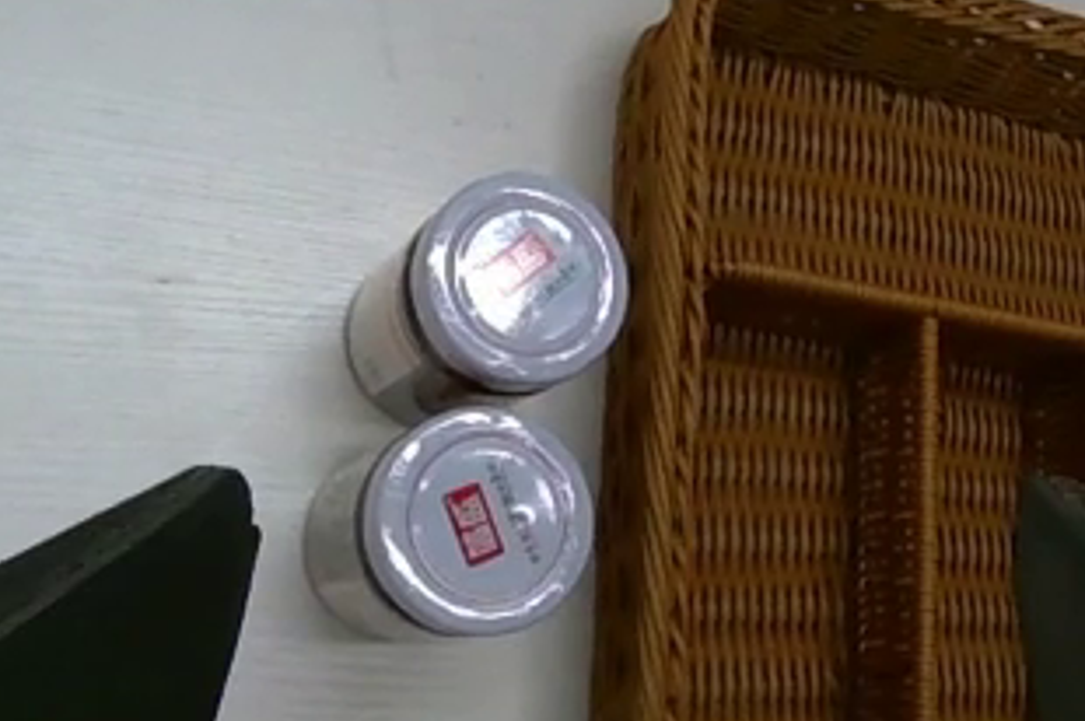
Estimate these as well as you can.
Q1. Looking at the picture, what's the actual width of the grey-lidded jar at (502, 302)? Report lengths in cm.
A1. Just about 6 centimeters.

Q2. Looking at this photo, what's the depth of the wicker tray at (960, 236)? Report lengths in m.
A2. I'd estimate 0.57 meters.

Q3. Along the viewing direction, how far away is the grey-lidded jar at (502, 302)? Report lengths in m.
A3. I'd estimate 0.38 meters.

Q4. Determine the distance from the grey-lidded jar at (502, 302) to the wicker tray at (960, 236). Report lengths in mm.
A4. The distance is about 254 millimeters.

